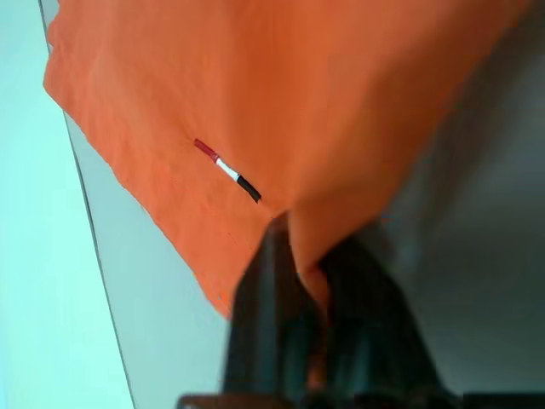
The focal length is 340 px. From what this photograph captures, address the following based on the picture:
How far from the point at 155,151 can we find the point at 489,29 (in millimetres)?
120

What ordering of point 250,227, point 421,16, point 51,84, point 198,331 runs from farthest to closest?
point 51,84 > point 198,331 > point 250,227 > point 421,16

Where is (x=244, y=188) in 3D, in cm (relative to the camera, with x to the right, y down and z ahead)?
(-0.8, -0.5, 11.1)

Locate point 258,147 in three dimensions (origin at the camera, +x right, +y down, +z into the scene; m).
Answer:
(-0.004, -0.018, 0.103)

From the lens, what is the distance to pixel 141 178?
0.489 ft

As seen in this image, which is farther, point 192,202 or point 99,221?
point 99,221

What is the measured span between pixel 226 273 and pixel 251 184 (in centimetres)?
3.4

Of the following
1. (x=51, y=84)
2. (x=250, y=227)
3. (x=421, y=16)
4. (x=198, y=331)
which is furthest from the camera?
(x=51, y=84)

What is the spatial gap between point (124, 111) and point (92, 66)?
43mm

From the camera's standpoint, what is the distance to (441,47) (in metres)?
0.085

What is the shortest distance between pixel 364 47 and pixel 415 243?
0.056 metres

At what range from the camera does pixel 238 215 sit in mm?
113

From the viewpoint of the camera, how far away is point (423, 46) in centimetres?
8.6

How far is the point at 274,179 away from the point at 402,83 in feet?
0.144

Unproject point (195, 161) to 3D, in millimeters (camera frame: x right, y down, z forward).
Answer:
(-28, -16, 126)

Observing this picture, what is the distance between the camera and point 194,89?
0.118 m

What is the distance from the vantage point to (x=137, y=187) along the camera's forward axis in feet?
0.499

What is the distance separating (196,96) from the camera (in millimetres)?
119

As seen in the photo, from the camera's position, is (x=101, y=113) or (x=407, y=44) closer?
(x=407, y=44)

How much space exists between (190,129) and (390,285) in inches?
3.65

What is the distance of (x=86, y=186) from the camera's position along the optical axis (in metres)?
0.221

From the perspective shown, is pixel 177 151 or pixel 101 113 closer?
pixel 177 151

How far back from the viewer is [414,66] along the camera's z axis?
8.7cm
